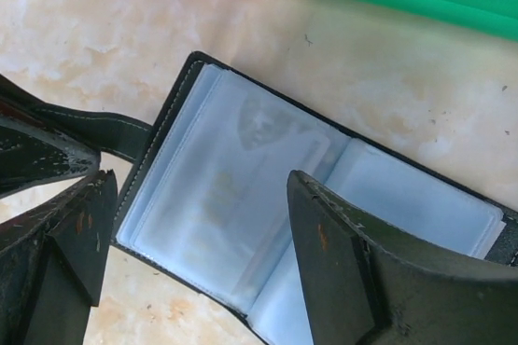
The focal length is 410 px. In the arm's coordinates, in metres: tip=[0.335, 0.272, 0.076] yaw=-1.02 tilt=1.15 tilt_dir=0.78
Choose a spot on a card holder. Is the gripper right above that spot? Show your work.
Card holder: at (202, 216)
Going straight down, the gripper lands at: (235, 185)
Offset right in the picture: about -0.017 m
Offset up in the picture: about -0.014 m
Picture right, in the arm's axes = (cos(yaw), sin(yaw)) = (cos(-1.02), sin(-1.02)) = (0.523, -0.852)
Picture up, in the arm's axes = (-sin(yaw), cos(yaw)) = (0.852, 0.523)
Move = offset right * picture right + offset up * picture up = -0.017 * (0.523, -0.852) + (-0.014) * (0.852, 0.523) = (-0.021, 0.007) m
Target = tip + move = (0.335, 0.272) + (-0.021, 0.007) = (0.314, 0.279) m
Length of the move = sqrt((-0.021)^2 + 0.007^2) = 0.022 m
Lined up (within 0.02 m)? 0.022 >= 0.02, so no
